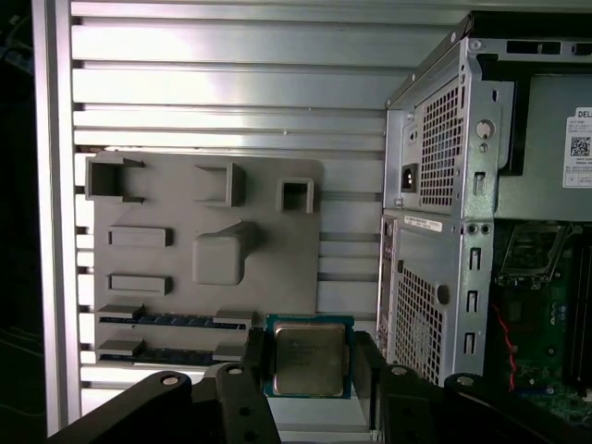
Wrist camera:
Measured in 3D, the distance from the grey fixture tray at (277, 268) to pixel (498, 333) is 22 centimetres.
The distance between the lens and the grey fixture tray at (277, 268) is 36 centimetres.
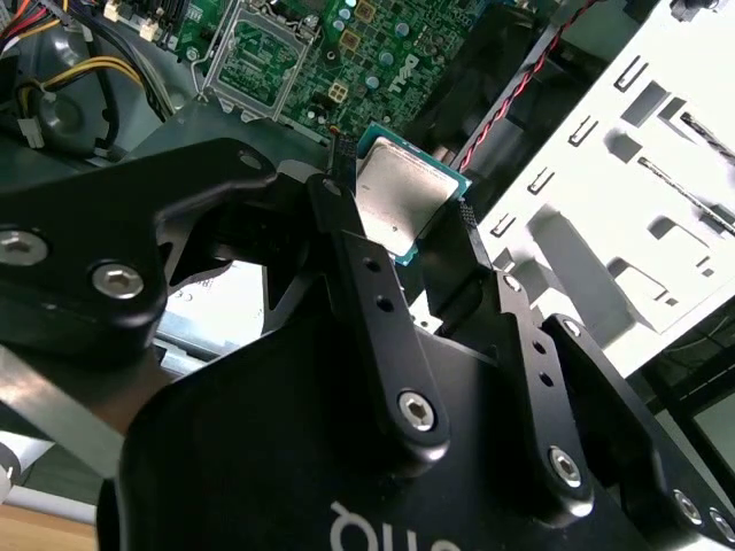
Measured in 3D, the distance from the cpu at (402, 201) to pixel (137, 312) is 10 centimetres.
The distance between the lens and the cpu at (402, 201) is 15 centimetres.
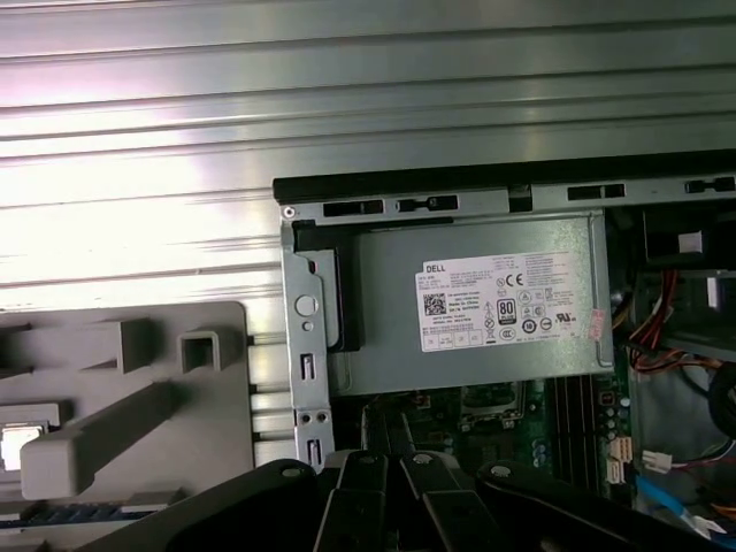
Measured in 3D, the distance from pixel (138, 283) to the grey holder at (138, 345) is 5 centimetres.
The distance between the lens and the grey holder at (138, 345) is 35 centimetres.
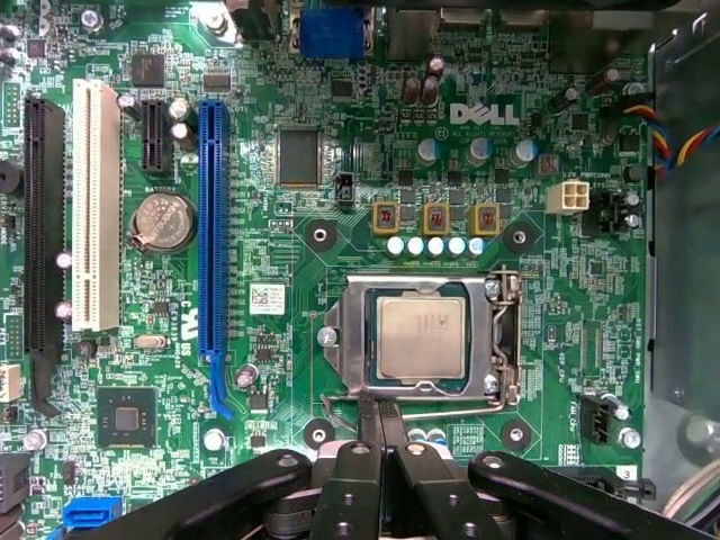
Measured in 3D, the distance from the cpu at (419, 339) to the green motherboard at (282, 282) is 5 centimetres.
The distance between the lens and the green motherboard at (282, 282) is 17 centimetres.
